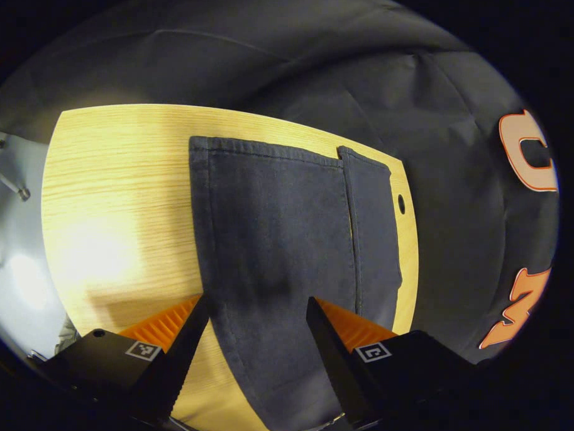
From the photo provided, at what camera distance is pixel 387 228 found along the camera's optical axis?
41.4 centimetres

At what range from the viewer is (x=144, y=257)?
0.14 metres

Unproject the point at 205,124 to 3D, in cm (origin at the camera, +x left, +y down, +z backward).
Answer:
(8.6, -11.6, -19.0)

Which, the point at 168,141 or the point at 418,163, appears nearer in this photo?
the point at 168,141

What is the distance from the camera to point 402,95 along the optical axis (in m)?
0.52

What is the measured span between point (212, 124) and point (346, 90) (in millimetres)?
679

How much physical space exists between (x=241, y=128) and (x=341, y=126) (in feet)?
2.14

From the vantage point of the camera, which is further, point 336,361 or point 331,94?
point 331,94

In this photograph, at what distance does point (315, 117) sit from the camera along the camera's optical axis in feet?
2.43

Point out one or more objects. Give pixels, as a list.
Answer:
- pale wooden table [120, 194]
- dark jeans [270, 238]

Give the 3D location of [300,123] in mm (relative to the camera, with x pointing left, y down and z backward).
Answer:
(-68, -444, -775)

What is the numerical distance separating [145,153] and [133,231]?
85mm

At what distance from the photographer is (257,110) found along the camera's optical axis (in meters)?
0.71

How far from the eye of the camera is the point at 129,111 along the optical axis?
0.13m

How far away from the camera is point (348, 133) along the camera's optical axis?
73.5 cm

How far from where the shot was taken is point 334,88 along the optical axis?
61.3 cm

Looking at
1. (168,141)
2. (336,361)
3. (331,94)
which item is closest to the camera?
(336,361)

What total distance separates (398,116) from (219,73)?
0.65 meters
